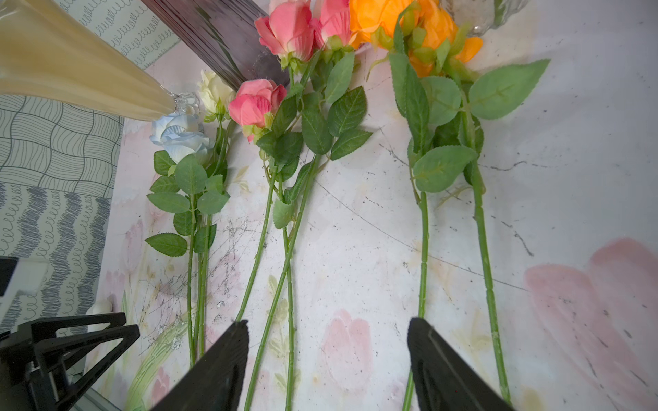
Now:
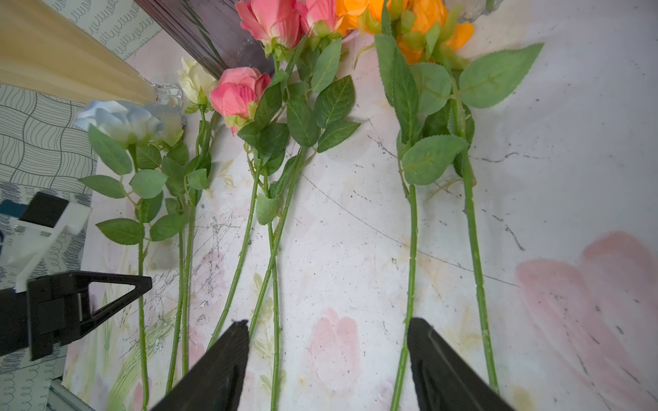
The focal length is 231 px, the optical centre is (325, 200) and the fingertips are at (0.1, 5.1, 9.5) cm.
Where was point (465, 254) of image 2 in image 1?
[475, 258]
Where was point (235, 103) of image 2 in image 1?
[253, 113]
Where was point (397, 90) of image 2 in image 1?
[410, 104]
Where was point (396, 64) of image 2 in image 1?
[409, 80]
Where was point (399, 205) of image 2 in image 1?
[410, 211]
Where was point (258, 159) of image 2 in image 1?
[274, 166]
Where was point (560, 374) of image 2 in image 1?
[569, 376]
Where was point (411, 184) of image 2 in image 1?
[422, 191]
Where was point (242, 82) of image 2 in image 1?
[259, 93]
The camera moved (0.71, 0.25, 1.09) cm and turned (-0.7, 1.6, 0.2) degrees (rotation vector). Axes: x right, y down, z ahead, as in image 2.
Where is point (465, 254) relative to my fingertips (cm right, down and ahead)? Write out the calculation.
Match in image 1: (475, 258)
Lens distortion: small
Without the rotation = (475, 258) rotated by (0.7, -1.6, -0.2) degrees = (466, 254)
Parallax in x = 466 - 465 = 1 px, too small to triangulate
Depth ~ 18.1 cm
Right of the camera ~ 11.0 cm
Down from the camera ~ 3.9 cm
From the fingertips = (right, down, depth) - fingertips = (11.0, 3.9, 18.1) - (0.1, 5.1, 9.5) = (10.9, -1.2, 8.6) cm
Would closing now pinch that exact spot? no
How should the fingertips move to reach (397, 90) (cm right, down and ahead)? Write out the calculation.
Match in image 1: (410, 104)
Lens distortion: small
Without the rotation = (410, 104) rotated by (0.7, -1.6, -0.2) degrees = (403, 101)
Parallax in y = 101 - 90 = 11 px
Pixels from centre = 101 - 200 = -99 px
Depth = (focal length * move down - pixels from centre * move ahead) / parallax = (231 * 0.25 - (-99) * 1.09) / 11 = (57.75 - (-107.91)) / 11 = 165.66 / 11 = 15.1 cm
Right of the camera ~ 4.7 cm
Down from the camera ~ -6.7 cm
From the fingertips = (right, down, depth) - fingertips = (4.7, -6.7, 15.1) - (0.1, 5.1, 9.5) = (4.6, -11.8, 5.6) cm
Would closing now pinch that exact spot? no
